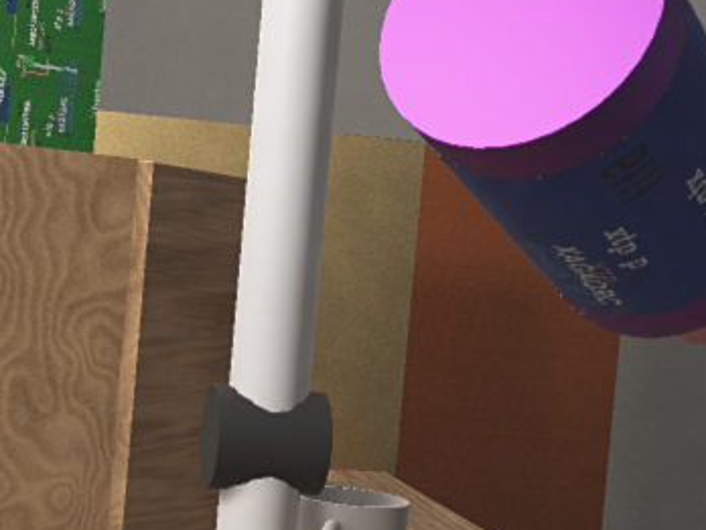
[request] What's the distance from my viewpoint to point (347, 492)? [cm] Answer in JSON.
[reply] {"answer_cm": 120.3}
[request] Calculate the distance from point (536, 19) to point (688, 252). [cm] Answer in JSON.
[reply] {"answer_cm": 7.4}
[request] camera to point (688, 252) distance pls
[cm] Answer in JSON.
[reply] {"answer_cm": 36.8}
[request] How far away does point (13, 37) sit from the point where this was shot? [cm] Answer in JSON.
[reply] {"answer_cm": 94.3}
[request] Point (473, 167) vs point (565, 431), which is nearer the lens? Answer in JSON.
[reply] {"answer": "point (473, 167)"}
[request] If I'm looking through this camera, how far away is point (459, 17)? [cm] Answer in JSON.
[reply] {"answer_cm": 33.8}
